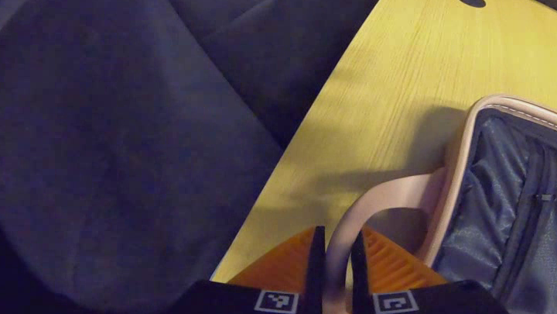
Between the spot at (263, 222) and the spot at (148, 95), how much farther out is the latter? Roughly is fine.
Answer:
16 cm
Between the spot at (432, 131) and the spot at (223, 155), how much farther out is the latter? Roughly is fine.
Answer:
31 cm
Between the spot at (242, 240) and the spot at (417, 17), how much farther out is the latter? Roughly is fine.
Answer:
4 cm
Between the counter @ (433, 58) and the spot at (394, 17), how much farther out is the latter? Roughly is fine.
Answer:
4 cm
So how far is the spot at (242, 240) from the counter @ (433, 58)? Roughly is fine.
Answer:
31 cm
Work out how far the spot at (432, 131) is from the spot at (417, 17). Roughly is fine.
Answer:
22 cm
